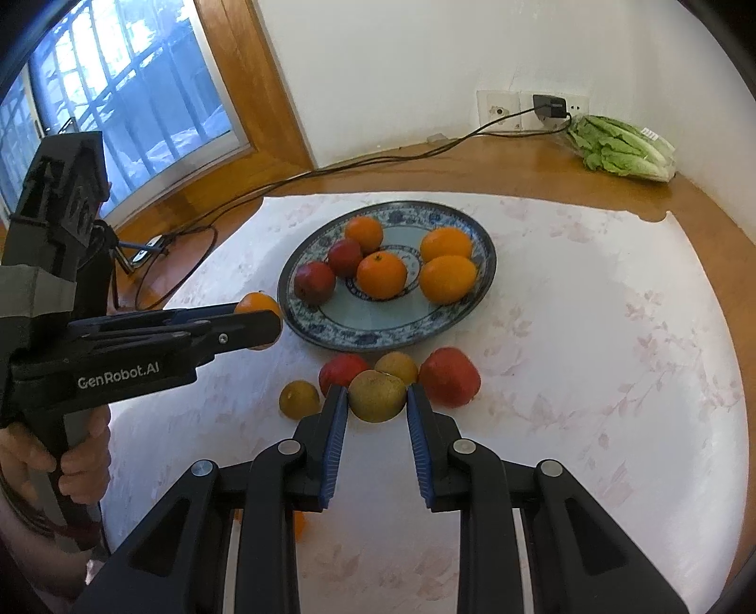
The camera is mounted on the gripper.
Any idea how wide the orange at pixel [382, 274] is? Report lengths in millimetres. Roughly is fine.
36
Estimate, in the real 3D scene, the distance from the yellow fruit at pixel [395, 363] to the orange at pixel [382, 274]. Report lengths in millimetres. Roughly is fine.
69
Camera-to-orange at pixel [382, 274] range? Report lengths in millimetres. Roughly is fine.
199
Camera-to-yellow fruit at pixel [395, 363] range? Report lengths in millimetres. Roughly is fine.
158
